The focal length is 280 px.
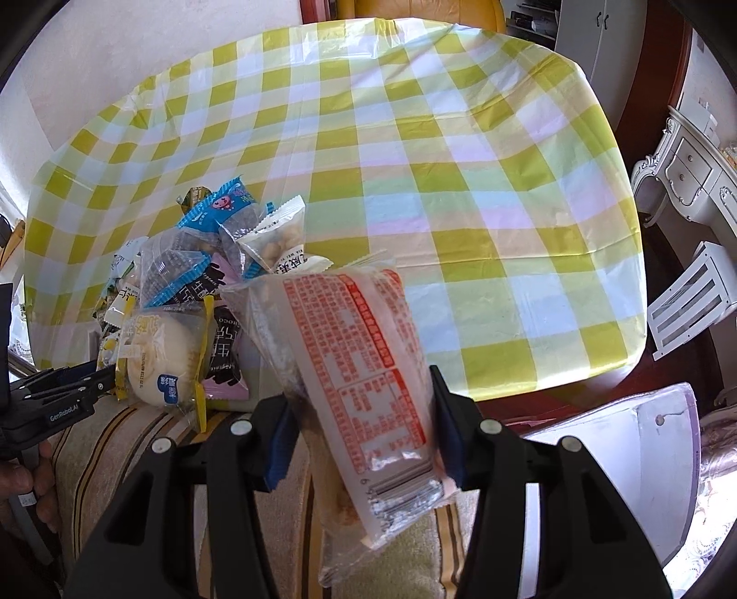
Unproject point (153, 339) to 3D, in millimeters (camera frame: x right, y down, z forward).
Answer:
(-151, 25, 158)

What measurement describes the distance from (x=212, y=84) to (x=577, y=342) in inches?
27.93

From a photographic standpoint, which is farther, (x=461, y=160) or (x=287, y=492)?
(x=461, y=160)

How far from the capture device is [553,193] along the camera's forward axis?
24.8 cm

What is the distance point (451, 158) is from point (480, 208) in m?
0.090

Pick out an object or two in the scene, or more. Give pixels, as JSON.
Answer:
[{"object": "red-printed clear packet", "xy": [355, 364]}]

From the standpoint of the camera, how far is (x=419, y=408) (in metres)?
0.086

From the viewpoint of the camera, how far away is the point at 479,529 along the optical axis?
0.042 meters

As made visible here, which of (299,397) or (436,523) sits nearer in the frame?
(299,397)

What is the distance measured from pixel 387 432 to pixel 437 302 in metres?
0.143

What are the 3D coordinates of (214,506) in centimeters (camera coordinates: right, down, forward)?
(-3.4, 4.5, 4.5)

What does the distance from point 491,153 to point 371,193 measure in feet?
0.554

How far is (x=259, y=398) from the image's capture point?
18.2 cm

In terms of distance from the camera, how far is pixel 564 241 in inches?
9.13

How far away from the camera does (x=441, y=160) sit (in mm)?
298

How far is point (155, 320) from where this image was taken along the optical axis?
163mm

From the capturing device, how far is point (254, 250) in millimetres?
204

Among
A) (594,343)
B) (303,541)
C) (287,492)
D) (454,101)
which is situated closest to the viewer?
(303,541)
